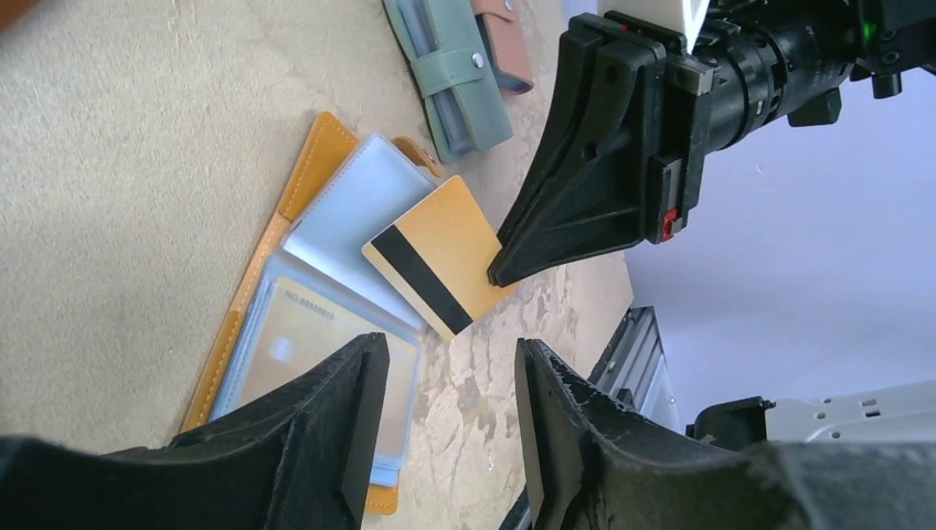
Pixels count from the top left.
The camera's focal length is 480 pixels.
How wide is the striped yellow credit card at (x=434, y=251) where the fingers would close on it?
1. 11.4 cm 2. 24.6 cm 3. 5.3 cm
3.

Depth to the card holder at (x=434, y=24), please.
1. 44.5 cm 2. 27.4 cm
2.

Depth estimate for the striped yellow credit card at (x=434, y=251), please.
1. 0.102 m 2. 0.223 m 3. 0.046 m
2.

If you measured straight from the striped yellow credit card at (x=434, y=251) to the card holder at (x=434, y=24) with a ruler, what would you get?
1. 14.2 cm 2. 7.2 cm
1.

